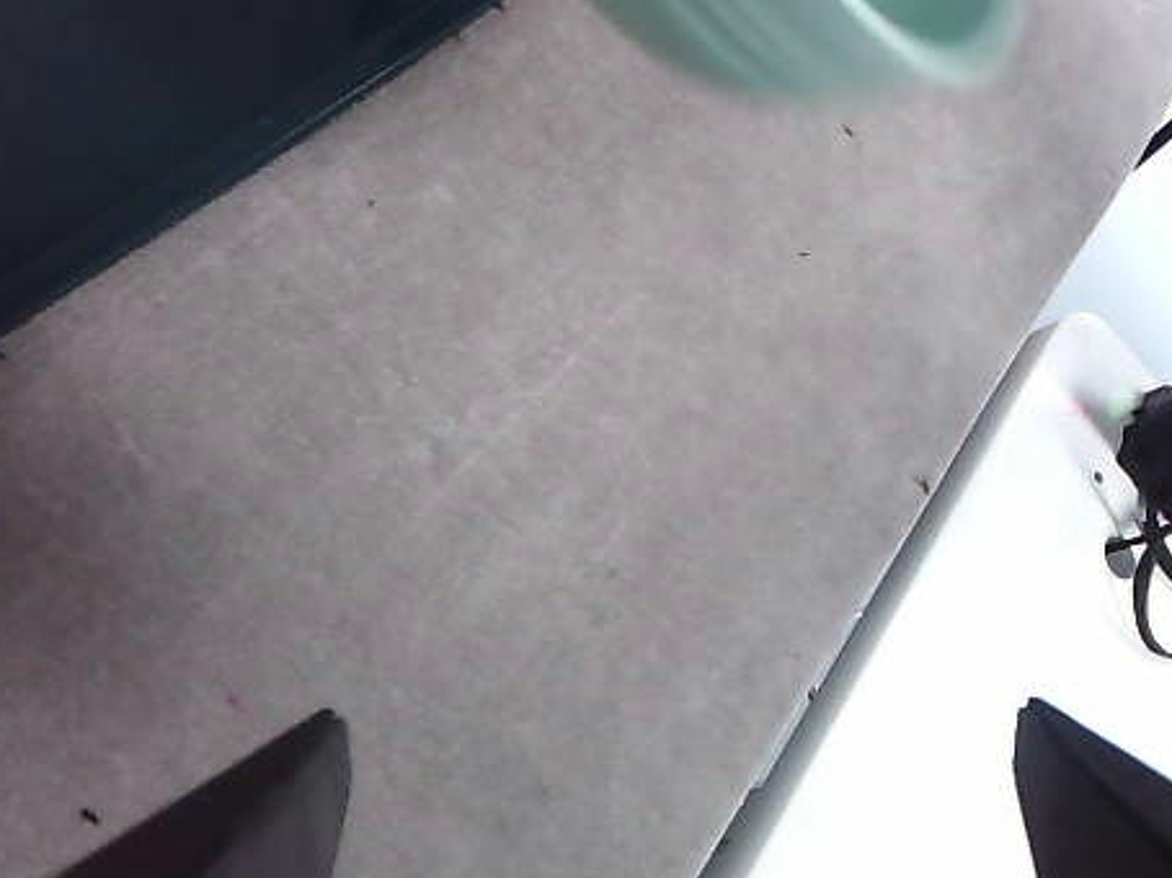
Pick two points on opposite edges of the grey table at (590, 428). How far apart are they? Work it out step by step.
Physical span ≈ 26.1 cm
Edges: (217, 201), (863, 595)
Span in the image = sqrt((863 - 217)^2 + (595 - 201)^2) = 757 px
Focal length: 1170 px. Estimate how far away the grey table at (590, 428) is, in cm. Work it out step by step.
Depth = focal length * physical span / span in the image = 1170 * 26.1 / 757 = 40.3 cm
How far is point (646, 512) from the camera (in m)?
0.404
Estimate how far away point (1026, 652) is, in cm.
47.7
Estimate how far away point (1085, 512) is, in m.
0.522
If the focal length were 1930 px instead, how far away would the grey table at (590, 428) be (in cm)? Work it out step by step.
Depth = focal length * physical span / span in the image = 1930 * 26.1 / 757 = 66.5 cm
